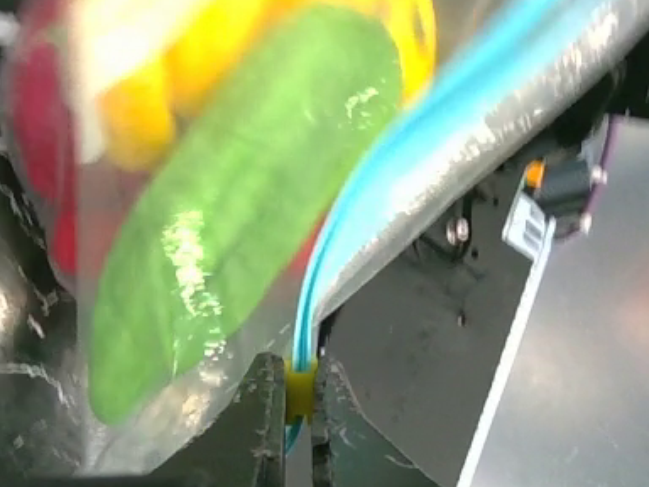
**Are the camera and the spot at 545,396 separated by more than 65 centimetres?**
no

**Are the camera and the spot at 474,438 separated by more than 16 centimetres?**
yes

**Are the camera and the spot at 480,327 separated by more than 97 centimetres?**
no

**Are the camera and the spot at 392,386 separated by more than 27 centimetres?**
yes

